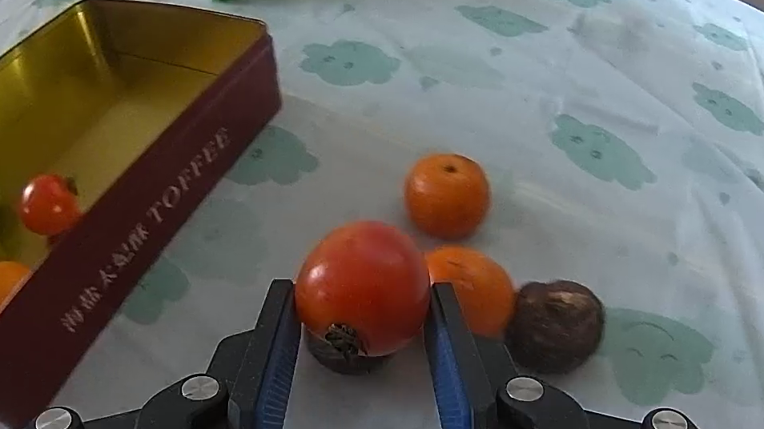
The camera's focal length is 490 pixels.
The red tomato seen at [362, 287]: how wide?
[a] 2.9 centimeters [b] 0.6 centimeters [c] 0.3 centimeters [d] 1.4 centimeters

a

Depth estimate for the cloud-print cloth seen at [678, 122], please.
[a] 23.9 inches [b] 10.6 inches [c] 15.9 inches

b

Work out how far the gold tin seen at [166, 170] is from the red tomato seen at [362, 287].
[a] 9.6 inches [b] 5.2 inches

b

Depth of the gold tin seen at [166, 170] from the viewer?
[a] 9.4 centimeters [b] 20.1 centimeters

b

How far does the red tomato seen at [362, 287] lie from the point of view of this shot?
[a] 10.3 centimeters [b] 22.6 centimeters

a

